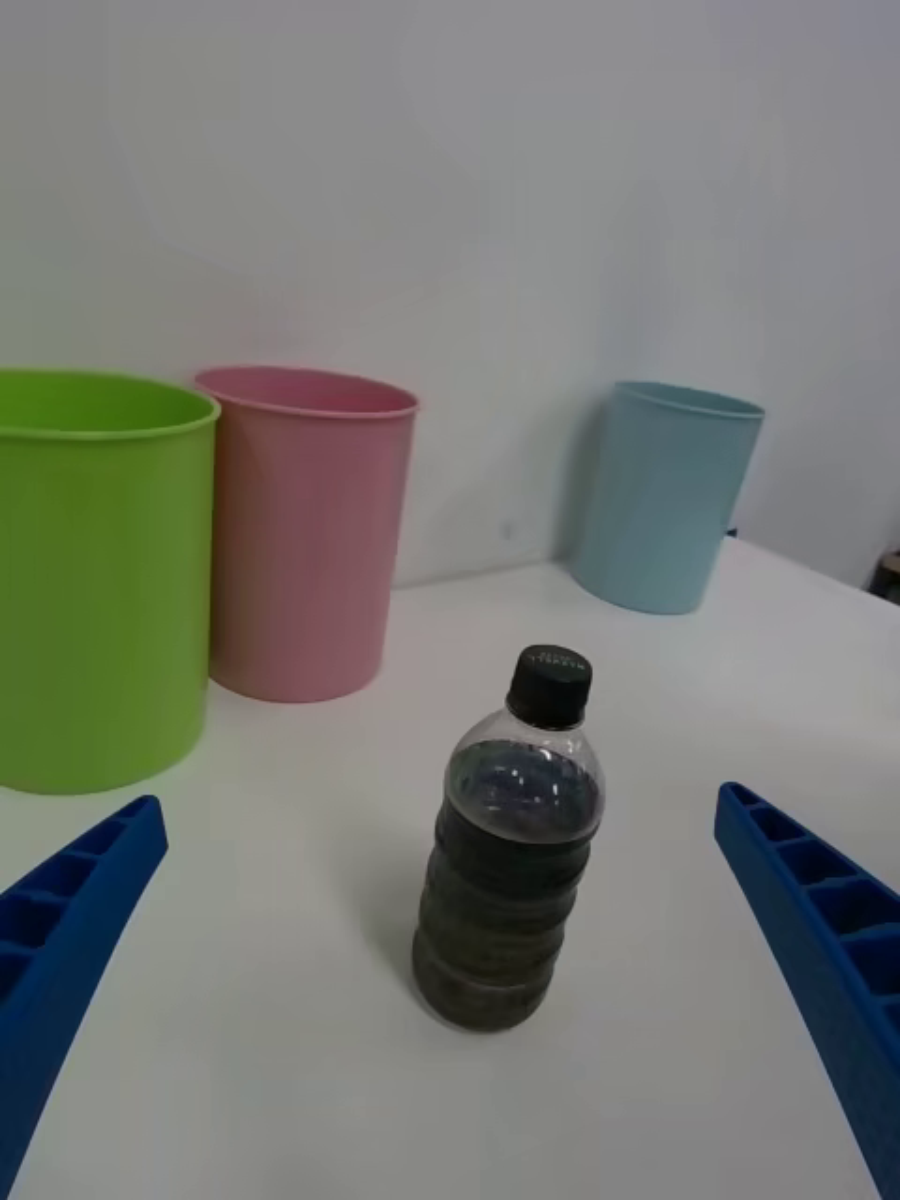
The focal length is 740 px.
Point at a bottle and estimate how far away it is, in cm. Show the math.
Location: (512, 872)
Opposite edges: (436, 823), (589, 854)
Span in pixels = √((589 − 436)² + (854 − 823)²) = 156 px
Physical span ≈ 6.5 cm
Distance = focal length × physical span / span in pixels = 740 × 6.5 / 156 = 30.8 cm
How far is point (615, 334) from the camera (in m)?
0.79
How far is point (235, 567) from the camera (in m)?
0.51
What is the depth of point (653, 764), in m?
0.55
